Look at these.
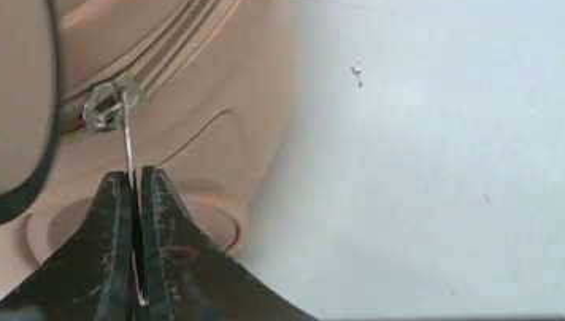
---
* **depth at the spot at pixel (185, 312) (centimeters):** 7.1
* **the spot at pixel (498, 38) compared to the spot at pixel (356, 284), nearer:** spot at pixel (356, 284)
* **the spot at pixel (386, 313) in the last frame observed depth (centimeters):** 22.8
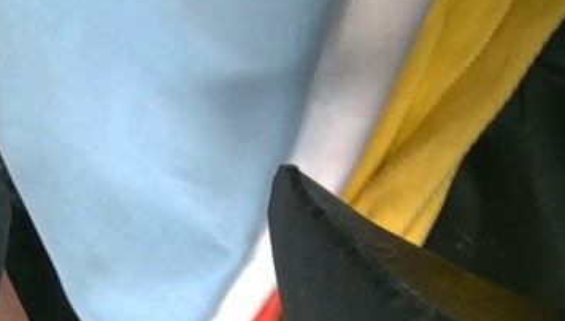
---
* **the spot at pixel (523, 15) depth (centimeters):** 20.3
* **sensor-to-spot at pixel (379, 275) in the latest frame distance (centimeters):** 9.3
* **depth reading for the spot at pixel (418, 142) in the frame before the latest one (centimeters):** 26.2
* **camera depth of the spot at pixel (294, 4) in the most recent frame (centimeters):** 15.4
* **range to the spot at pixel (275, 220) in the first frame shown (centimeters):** 25.2
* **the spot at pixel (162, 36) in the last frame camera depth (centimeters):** 20.2
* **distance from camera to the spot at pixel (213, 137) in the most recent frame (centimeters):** 20.4
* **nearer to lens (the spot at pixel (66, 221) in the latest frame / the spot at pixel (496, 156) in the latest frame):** spot at pixel (496, 156) in the latest frame
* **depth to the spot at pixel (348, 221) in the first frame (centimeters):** 24.8
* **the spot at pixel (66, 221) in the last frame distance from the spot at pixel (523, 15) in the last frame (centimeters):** 20.1
